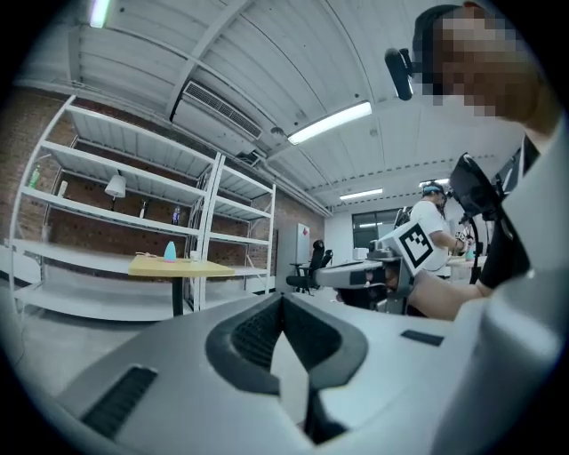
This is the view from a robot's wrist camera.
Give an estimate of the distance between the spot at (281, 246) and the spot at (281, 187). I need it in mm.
1479 mm
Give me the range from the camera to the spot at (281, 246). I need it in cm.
294.4 cm
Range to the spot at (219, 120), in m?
1.504 m
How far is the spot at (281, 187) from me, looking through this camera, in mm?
3277 mm
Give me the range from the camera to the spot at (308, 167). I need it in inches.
119.4 in
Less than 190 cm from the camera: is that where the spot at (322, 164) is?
no
